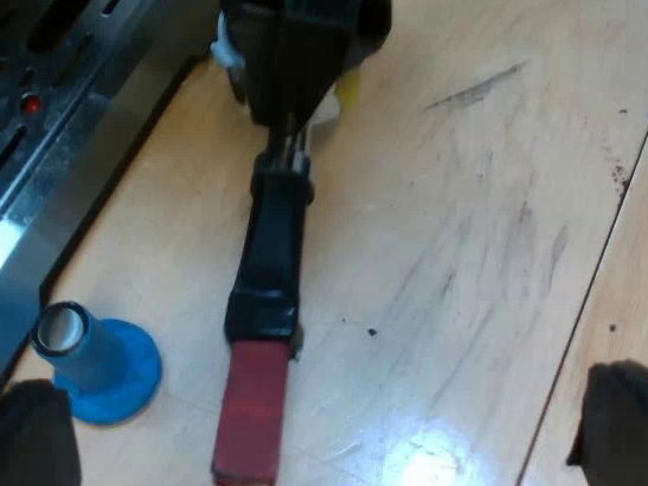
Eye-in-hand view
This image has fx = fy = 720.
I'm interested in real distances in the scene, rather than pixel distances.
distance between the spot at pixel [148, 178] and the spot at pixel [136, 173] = 0.3 inches
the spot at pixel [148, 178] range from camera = 15.4 inches
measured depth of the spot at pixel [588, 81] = 16.4 inches
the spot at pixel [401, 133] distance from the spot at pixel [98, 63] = 6.4 inches
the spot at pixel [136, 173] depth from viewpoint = 15.4 inches
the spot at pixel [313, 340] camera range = 13.8 inches
